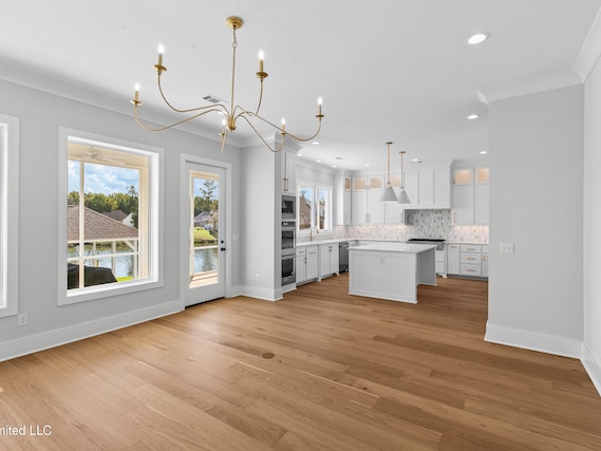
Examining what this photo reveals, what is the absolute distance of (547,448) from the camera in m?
1.90

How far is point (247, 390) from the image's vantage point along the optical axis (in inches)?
98.2

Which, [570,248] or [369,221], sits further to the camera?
[369,221]

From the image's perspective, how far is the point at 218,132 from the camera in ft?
16.6

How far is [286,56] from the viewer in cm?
281

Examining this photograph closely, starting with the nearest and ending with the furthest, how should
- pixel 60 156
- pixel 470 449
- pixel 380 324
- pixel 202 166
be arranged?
pixel 470 449 < pixel 60 156 < pixel 380 324 < pixel 202 166

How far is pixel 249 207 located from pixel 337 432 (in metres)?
4.12

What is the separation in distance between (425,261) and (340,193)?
301cm

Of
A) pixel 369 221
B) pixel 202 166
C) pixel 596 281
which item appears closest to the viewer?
pixel 596 281

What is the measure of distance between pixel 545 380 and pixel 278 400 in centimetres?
221

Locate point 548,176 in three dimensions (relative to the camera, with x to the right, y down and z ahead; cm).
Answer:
(245, -48, 322)

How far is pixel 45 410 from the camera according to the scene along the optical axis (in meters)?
2.21

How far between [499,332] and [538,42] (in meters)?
2.78

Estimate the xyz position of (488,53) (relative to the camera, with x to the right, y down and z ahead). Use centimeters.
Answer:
(160, -147, 277)

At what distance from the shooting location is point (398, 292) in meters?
5.40

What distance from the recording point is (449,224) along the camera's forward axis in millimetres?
8090

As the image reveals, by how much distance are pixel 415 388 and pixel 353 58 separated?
2809 millimetres

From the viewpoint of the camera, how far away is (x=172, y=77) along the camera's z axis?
3204 mm

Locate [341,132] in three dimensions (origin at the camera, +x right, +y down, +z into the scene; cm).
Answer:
(67, -151, 525)

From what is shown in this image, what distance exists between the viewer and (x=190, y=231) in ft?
15.9

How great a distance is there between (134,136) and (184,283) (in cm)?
212

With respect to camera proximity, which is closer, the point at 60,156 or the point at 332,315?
the point at 60,156
